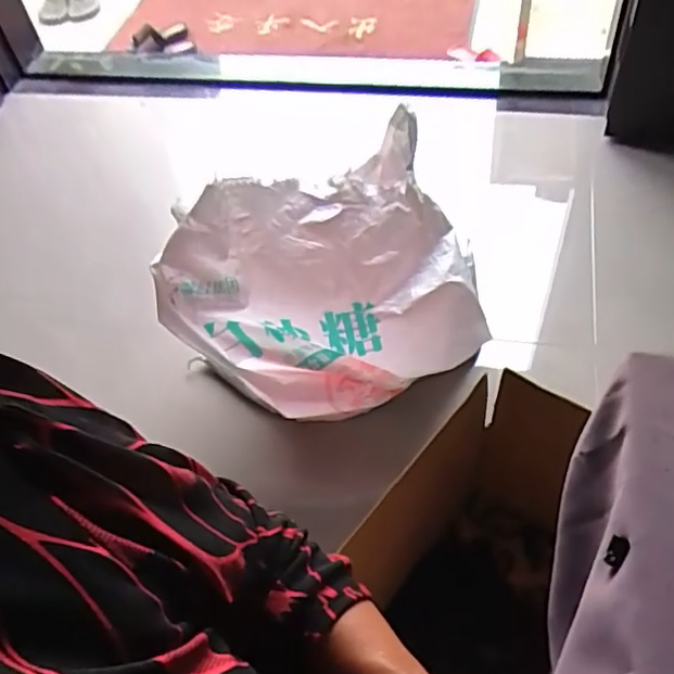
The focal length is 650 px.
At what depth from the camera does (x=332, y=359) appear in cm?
93.6

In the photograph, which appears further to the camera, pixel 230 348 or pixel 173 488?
pixel 230 348

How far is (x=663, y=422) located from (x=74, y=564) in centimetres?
39.0

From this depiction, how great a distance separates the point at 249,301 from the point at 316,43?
194.8 centimetres

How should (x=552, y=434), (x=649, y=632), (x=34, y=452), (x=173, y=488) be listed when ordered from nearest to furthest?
(x=34, y=452), (x=173, y=488), (x=649, y=632), (x=552, y=434)

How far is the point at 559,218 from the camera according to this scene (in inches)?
107.76

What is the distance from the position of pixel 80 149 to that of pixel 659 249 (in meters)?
1.493

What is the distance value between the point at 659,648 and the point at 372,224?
0.658 m

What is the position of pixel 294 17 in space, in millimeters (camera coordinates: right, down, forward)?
(-138, -1089, 2470)

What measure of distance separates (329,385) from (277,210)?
25.7cm

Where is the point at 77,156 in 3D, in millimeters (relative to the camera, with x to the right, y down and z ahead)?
(-679, -460, 1848)

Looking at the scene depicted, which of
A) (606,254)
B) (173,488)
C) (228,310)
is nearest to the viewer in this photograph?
(173,488)

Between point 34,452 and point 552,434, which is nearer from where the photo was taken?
point 34,452

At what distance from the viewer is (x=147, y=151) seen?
1.829 metres

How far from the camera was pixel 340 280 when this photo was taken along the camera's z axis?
873mm

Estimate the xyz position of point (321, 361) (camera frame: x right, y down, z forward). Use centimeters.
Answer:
(-2.0, 4.0, 94.1)

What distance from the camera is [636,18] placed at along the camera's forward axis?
1556mm

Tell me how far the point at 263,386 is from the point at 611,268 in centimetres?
107.1

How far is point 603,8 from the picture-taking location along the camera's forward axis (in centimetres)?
222.4

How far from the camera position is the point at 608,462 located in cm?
46.5

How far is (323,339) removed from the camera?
0.903 metres

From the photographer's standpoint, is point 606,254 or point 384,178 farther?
point 606,254

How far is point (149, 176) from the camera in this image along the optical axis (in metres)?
1.862
